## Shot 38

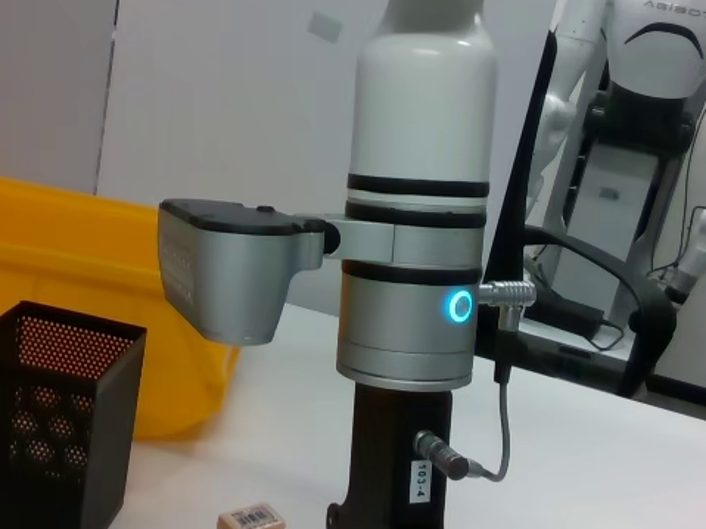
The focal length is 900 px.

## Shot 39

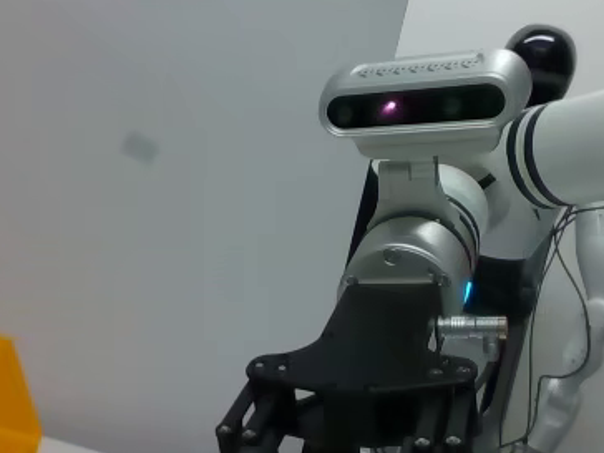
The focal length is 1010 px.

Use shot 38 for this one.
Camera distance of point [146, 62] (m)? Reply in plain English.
From the look of it, point [146, 62] is 0.846 metres from the camera.
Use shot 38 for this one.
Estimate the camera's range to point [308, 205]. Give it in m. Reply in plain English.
Point [308, 205] is at a depth of 0.876 metres.
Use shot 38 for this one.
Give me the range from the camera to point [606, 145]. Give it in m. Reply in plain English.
The scene depth at point [606, 145] is 2.403 metres.
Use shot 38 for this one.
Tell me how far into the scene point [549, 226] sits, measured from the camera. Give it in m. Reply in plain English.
Point [549, 226] lies at roughly 2.557 metres from the camera.
